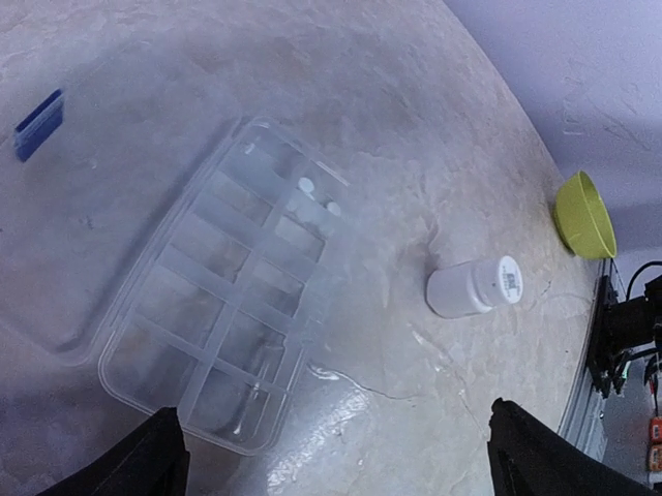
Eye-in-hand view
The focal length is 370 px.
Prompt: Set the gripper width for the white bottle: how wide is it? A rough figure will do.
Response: I'd put it at 28 mm.

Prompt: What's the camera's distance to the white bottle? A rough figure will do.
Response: Estimated at 174 mm.

